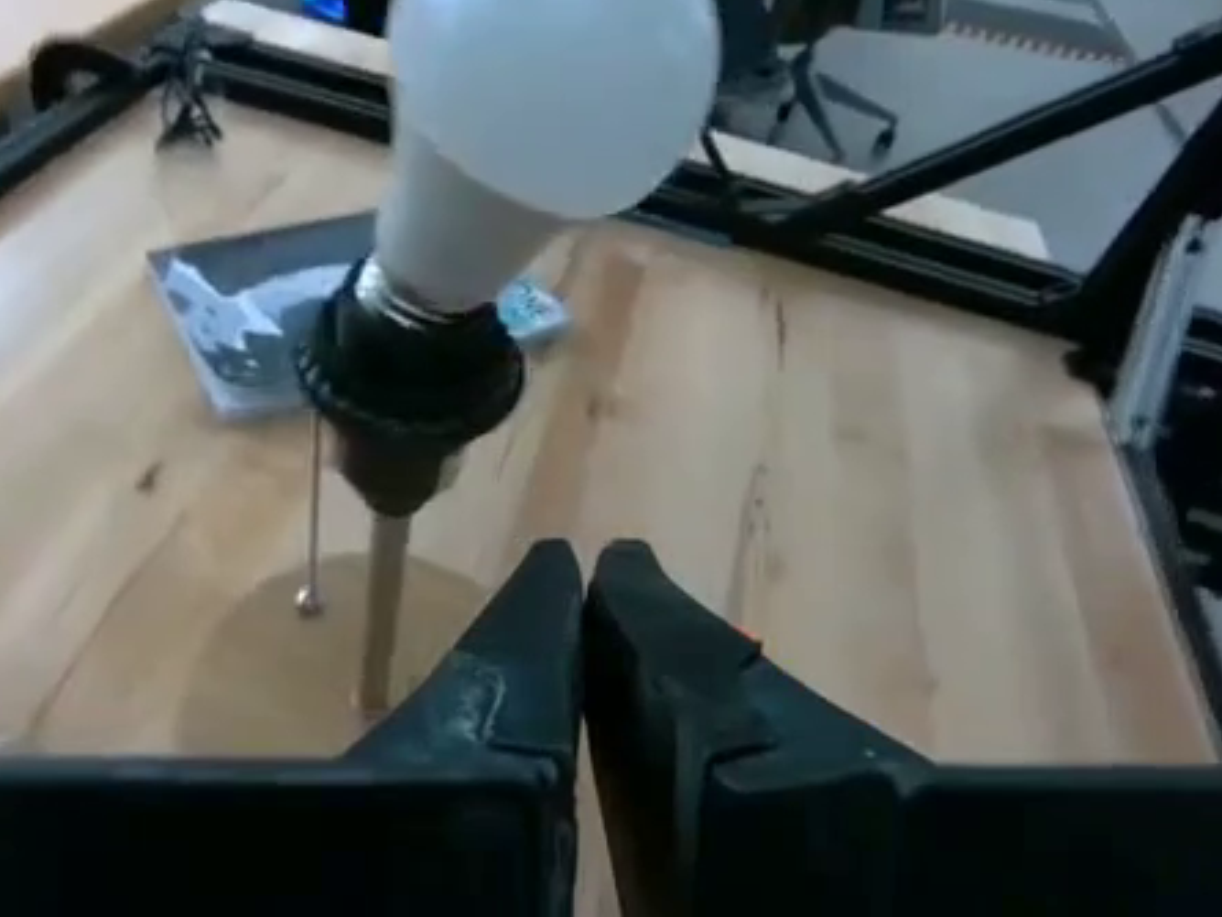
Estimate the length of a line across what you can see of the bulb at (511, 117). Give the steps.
Actual size: about 5.3 cm
Edges: (396, 111), (698, 128)
Size in the image = sqrt((698 - 396)^2 + (128 - 111)^2) = 302 px
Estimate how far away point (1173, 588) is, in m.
0.469
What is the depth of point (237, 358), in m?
0.480
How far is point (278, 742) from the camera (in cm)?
31.7
